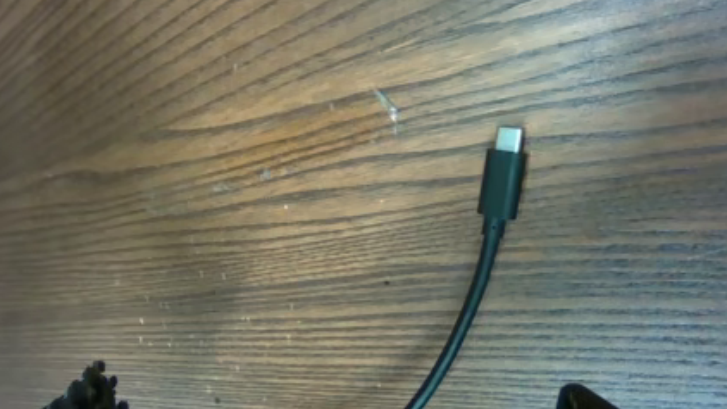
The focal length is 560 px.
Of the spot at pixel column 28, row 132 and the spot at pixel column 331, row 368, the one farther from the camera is the spot at pixel column 28, row 132.
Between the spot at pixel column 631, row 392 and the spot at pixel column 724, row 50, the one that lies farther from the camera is the spot at pixel column 631, row 392.
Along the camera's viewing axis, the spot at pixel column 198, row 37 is 21.4 centimetres out.
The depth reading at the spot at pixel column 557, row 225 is 16.9 centimetres.
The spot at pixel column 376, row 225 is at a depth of 19.7 centimetres.
